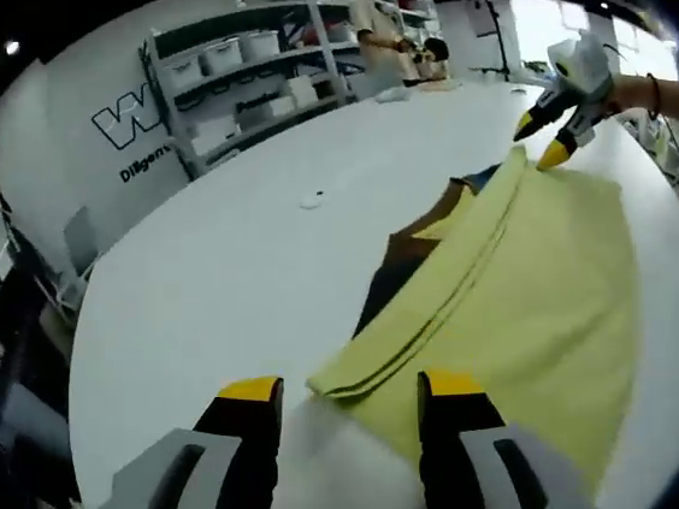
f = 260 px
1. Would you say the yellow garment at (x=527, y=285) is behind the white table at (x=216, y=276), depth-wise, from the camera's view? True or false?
false
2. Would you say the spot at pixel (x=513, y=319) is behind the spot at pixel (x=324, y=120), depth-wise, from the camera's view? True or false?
false
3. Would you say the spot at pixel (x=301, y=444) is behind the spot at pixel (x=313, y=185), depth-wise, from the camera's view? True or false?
false
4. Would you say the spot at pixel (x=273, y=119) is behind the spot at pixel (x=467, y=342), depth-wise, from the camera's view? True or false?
true
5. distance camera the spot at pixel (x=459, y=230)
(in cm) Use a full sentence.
The camera is separated from the spot at pixel (x=459, y=230) by 18.6 cm.
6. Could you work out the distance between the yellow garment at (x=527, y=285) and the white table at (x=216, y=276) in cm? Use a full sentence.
The white table at (x=216, y=276) lies at a distance from the yellow garment at (x=527, y=285) of about 28.6 cm.
